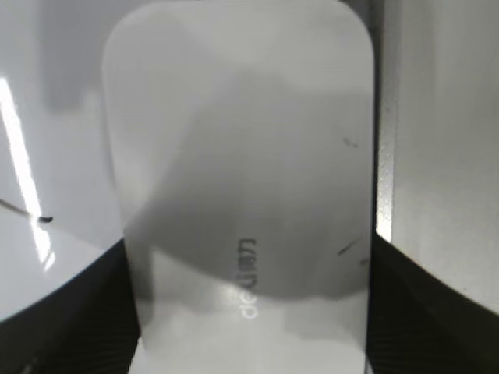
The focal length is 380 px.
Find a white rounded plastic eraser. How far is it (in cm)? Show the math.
Location: (239, 100)
Opposite edges: (118, 186), (371, 186)
Size in the image = 371 − 118 = 253 px
Actual size ≈ 6.0 cm
Distance from the camera = focal length × actual size / size in the image = 380 × 6.0 / 253 = 9.0 cm
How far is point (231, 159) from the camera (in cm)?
8.9
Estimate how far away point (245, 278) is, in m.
0.095
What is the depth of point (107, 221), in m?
0.130
